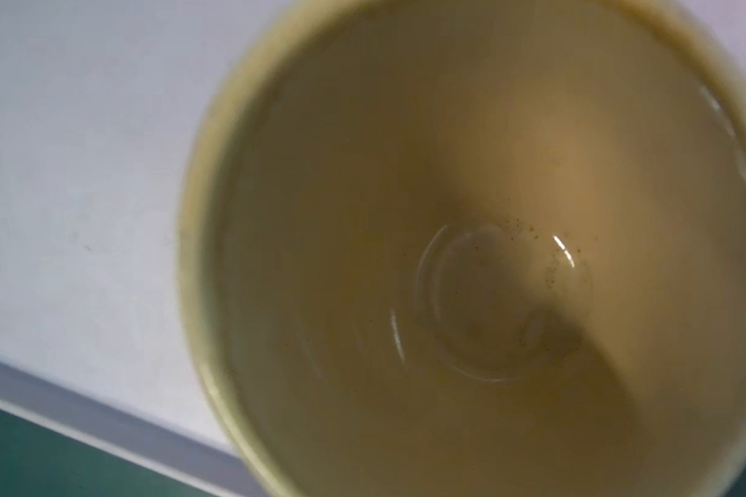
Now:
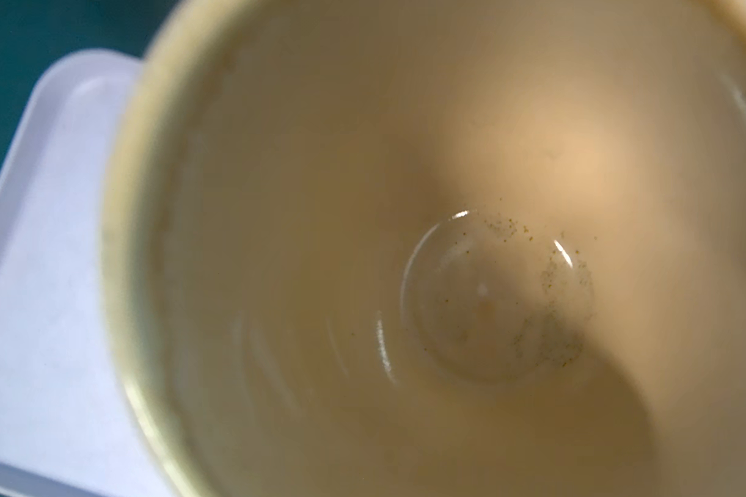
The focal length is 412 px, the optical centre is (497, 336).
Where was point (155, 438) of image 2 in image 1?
moved
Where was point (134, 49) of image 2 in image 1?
out of view
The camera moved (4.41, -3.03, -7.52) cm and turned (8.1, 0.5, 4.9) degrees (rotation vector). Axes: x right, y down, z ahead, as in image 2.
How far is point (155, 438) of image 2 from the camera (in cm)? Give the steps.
Same point in image 1: it moved, so can't triangulate
Depth by eye: about 5.0 cm
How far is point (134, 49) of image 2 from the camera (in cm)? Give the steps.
Same point in image 1: out of view, so can't triangulate
Depth by eye: about 24.2 cm
